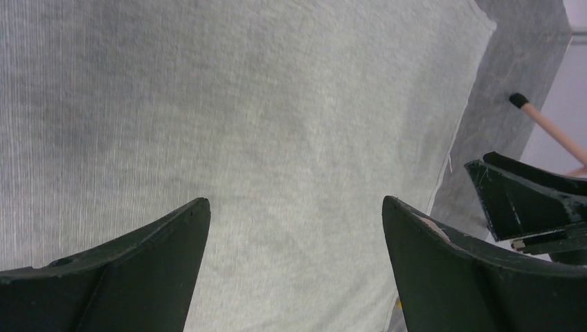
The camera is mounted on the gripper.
What's the distance from the claw tips to the cloth seen at <275, 107>? Tell me briefly.
Answer: I'd put it at 3.7 in.
